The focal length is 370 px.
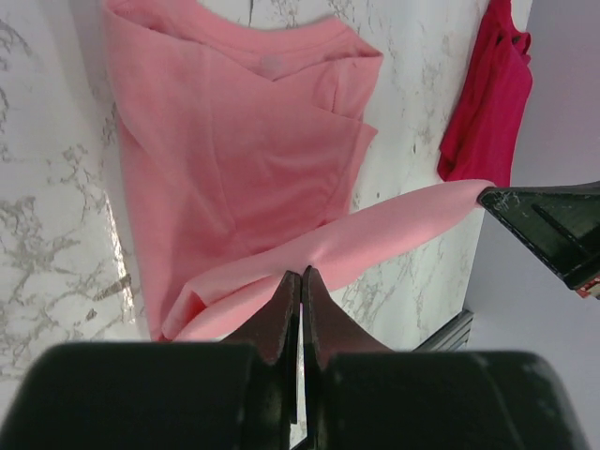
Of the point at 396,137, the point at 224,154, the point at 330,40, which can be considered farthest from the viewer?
the point at 396,137

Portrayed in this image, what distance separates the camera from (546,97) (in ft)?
2.017

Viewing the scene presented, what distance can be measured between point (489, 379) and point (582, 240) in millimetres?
283

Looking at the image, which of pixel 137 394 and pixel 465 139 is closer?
pixel 137 394

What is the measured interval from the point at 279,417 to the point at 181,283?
0.228m

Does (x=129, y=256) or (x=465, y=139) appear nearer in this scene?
(x=129, y=256)

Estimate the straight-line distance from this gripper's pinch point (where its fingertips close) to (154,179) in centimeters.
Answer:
13.5

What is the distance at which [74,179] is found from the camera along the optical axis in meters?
0.207

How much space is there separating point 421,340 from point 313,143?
1.549 feet

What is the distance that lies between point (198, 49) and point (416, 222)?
0.172 metres

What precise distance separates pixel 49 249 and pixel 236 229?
0.415ft

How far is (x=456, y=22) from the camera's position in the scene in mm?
423

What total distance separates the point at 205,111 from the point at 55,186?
0.330ft

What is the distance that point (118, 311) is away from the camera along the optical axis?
0.817 ft

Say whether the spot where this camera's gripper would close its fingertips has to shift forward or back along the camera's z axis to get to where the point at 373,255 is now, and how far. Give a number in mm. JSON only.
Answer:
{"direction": "forward", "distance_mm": 44}

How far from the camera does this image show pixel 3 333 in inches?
8.10

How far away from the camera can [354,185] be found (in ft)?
1.254

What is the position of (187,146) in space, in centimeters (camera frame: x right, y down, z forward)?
(-7.8, -5.3, 24.3)

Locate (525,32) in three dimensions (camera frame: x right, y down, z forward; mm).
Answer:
(370, -327, 611)

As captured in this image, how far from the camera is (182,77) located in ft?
0.745

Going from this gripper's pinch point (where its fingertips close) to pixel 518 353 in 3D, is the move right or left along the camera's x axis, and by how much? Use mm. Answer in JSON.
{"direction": "right", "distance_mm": 21}

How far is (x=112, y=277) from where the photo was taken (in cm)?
23.9

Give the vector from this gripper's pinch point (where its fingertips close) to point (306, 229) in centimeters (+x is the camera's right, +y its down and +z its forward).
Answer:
(0.2, -1.6, 19.6)

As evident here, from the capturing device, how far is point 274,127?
0.956ft

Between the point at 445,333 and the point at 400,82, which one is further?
the point at 445,333

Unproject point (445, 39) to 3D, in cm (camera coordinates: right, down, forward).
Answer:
(16.1, -21.4, 41.8)

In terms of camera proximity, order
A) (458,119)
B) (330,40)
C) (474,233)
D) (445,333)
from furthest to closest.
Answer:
(445,333), (474,233), (458,119), (330,40)
